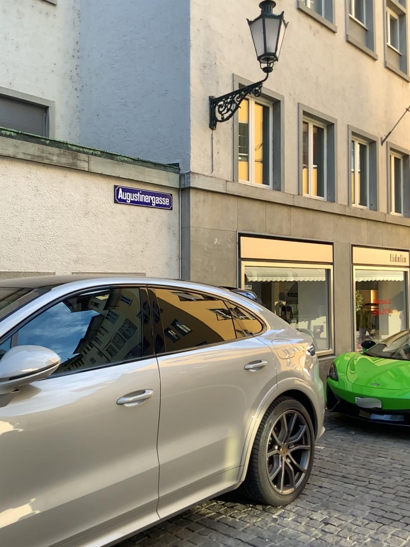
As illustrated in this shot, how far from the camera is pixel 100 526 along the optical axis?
2473 millimetres

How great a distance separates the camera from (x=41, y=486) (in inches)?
87.7

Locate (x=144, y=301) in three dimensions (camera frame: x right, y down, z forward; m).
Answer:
(-0.36, 0.17, 3.00)

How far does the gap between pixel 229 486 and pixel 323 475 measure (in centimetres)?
113

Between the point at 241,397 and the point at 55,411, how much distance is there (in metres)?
1.36

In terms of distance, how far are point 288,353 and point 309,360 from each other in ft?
1.28

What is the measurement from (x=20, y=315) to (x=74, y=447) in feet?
2.20

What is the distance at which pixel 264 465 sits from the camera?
11.3 feet

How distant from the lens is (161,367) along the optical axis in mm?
2806

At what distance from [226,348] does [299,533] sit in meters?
1.19

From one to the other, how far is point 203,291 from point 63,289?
1.06 meters

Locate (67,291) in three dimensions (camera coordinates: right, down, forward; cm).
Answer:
(-74, 10, 267)

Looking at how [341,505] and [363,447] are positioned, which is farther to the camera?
[363,447]

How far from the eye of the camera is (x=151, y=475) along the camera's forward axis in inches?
106

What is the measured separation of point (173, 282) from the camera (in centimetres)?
319

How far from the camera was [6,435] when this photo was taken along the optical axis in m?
2.11

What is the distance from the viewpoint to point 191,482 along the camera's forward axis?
9.76ft

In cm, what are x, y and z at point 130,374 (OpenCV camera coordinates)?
(-39, 53, 265)

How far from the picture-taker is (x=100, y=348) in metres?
3.06
